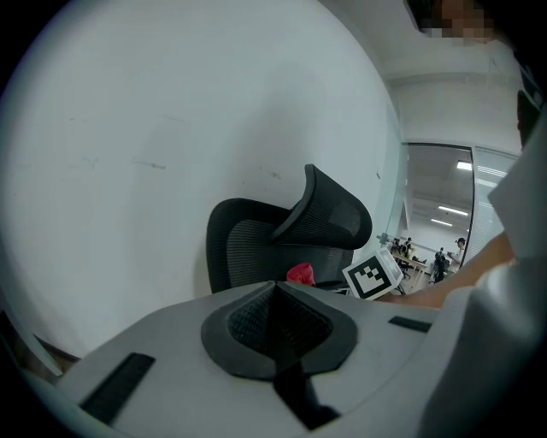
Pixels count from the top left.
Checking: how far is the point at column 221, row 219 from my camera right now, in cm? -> 19.9 cm
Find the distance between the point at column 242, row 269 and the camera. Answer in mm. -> 227 mm
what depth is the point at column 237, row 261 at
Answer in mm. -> 221 mm
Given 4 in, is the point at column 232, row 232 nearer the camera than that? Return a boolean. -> False
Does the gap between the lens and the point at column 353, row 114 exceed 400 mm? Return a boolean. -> True
